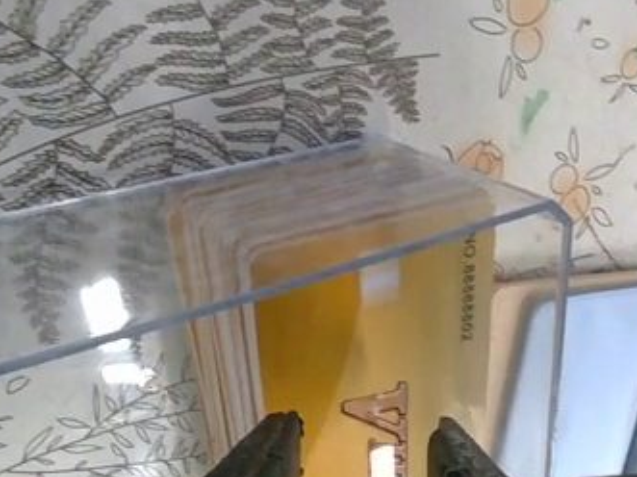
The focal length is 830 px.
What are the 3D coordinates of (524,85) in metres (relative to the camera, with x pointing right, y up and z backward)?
(0.053, 0.039, -0.215)

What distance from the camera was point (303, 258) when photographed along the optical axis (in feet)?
0.491

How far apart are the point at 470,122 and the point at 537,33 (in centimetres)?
2.8

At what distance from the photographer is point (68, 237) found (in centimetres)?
17.4

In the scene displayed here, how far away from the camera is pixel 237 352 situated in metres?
0.158

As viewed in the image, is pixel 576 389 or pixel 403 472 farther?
pixel 576 389

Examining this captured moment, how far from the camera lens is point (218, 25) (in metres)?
0.175

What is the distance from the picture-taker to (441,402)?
176 mm

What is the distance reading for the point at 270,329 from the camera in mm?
151

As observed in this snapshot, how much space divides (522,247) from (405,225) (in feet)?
0.277

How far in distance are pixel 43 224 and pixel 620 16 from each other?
0.512ft

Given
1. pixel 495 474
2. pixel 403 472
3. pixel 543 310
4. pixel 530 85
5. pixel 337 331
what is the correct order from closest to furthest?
pixel 495 474 < pixel 337 331 < pixel 403 472 < pixel 530 85 < pixel 543 310

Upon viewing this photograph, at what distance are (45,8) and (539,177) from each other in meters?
0.133

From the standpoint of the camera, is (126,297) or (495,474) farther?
(126,297)

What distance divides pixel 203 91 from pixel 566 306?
0.128m

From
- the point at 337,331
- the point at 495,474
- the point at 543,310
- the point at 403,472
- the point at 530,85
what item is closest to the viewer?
the point at 495,474

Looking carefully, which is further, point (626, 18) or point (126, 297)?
point (626, 18)

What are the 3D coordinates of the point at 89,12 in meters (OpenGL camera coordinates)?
(-0.043, 0.042, -0.164)

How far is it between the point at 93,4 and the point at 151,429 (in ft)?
0.312

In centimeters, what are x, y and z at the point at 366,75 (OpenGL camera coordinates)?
(1.1, 3.7, -19.4)

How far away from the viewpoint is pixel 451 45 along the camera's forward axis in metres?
0.202

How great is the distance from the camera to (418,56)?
199 mm

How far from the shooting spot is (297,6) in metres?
0.181
